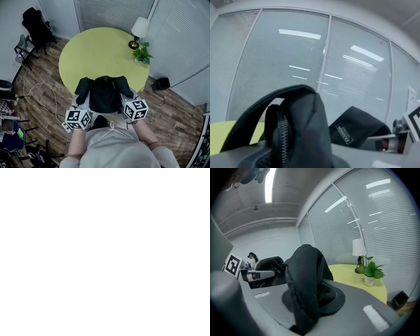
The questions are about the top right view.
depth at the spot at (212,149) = 194 mm
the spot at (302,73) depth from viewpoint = 1074 mm
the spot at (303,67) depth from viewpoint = 1088 mm
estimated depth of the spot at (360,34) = 1358 mm
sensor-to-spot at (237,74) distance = 907 mm
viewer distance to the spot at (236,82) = 887 mm
